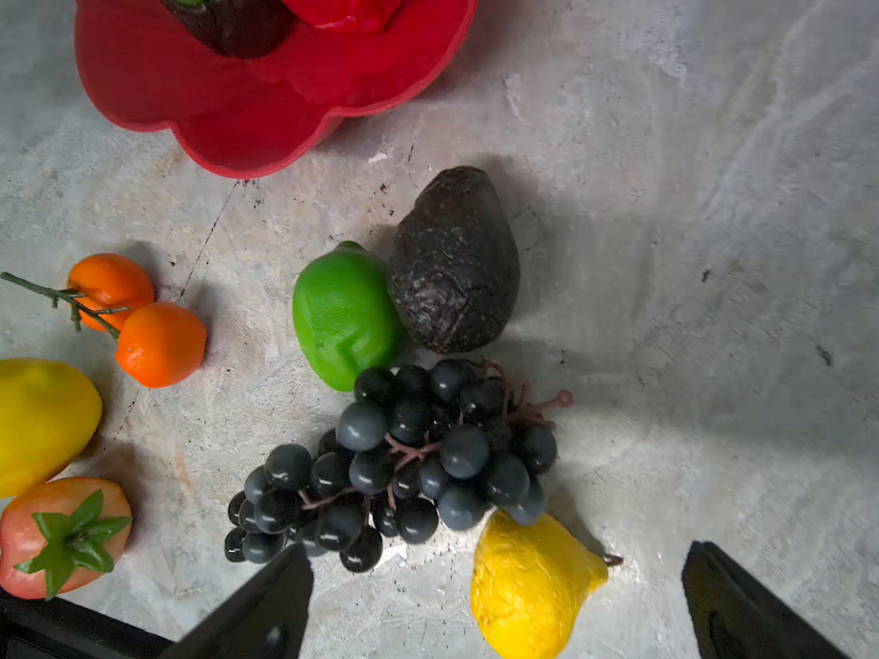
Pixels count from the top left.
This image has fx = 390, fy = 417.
Operator: fingertips to the dark avocado at (456, 259) under 0.046 metres?
1: No
2: Yes
Robot: 1: No
Operator: Before grasping the red fruit bowl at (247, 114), what lateral and vertical alignment move is needed?
1: 0.132 metres to the left and 0.096 metres up
2: 0.132 metres to the right and 0.096 metres up
3: 0.132 metres to the left and 0.096 metres down
4: 0.132 metres to the right and 0.096 metres down
Robot: 1: 0.132 metres to the left and 0.096 metres up
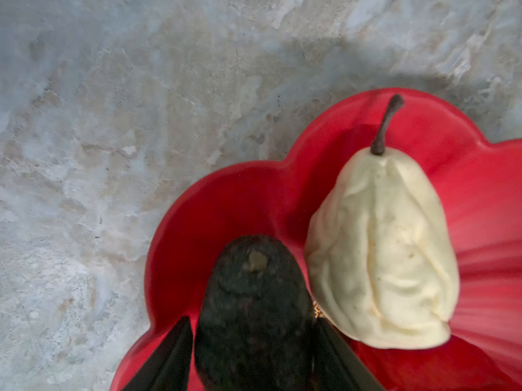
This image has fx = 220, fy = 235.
Operator: fingertips to the red fruit bowl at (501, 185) under 0.3 metres?
1: No
2: Yes
Robot: 2: Yes
